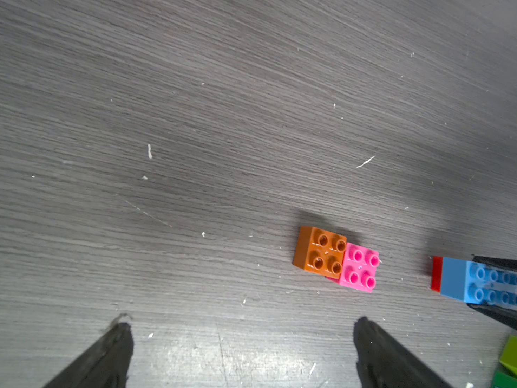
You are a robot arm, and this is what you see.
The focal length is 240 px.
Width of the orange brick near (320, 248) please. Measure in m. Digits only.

0.036

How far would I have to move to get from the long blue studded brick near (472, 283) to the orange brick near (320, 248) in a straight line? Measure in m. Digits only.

0.131

